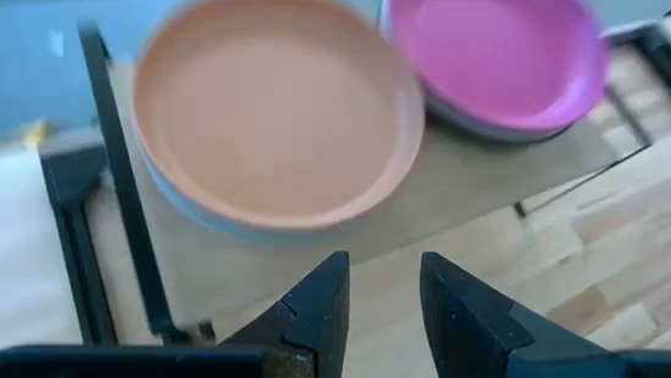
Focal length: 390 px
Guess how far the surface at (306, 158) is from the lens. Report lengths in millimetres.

It's 272 millimetres away.

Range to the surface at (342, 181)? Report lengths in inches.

The depth is 10.6 inches.

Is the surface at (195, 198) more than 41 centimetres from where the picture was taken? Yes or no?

no

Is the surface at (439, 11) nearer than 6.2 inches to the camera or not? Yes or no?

no

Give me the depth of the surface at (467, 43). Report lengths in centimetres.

It's 33.4 centimetres away.

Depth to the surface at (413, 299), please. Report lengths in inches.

I'd say 16.3 inches.

